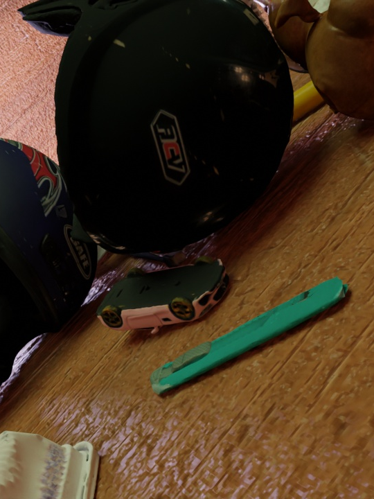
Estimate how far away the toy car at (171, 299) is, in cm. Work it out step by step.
Edge pixels: (97, 309), (228, 285)
Actual span: about 10.5 cm
Span in the image = sqrt((228 - 97)^2 + (309 - 285)^2) = 133 px
Focal length: about 640 px
Depth = focal length * actual span / span in the image = 640 * 10.5 / 133 = 50.5 cm
